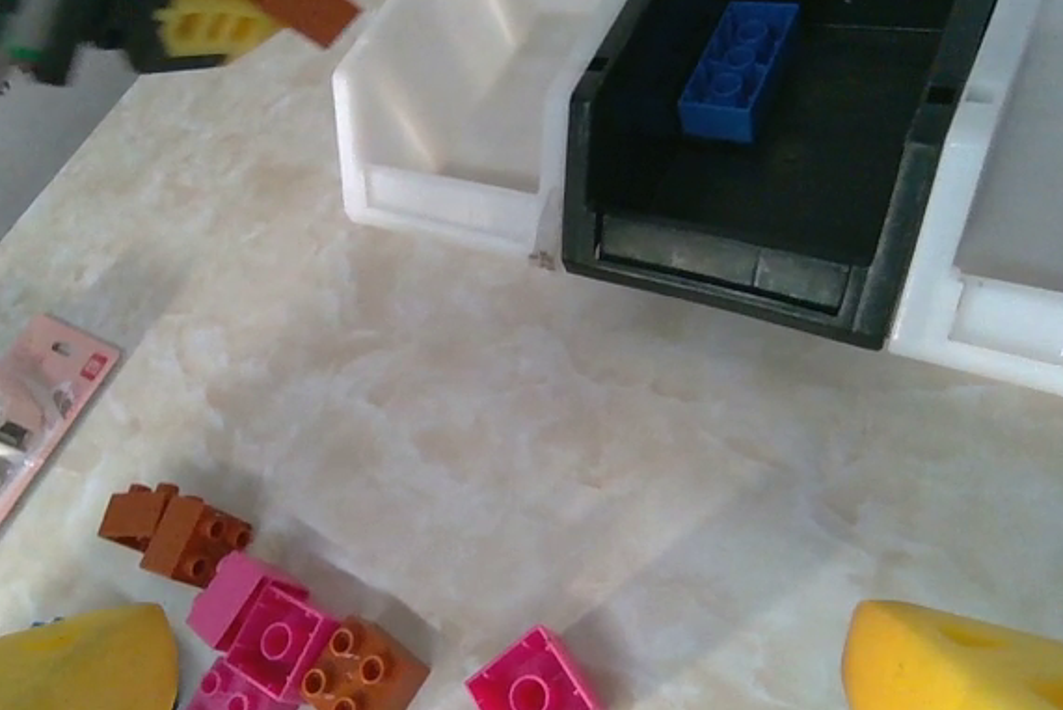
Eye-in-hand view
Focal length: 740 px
Which one's further back, the blue lego near <732, 86> or the magenta brick near <222, 606>? Format: JSON

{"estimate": "blue lego"}

Can I get the width of the blue lego near <732, 86>, in centimetres? No need to be exact. Format: JSON

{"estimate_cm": 4}

Tell me the distance between the camera and the pink brick near <533, 696>. Measure in centimetres. No need to be exact. Format: JSON

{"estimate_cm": 23}

Roughly how far is the magenta brick near <222, 606> from the blue lego near <732, 86> in the actual scene, in centimetres? No need to be exact. Format: JSON

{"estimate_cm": 30}

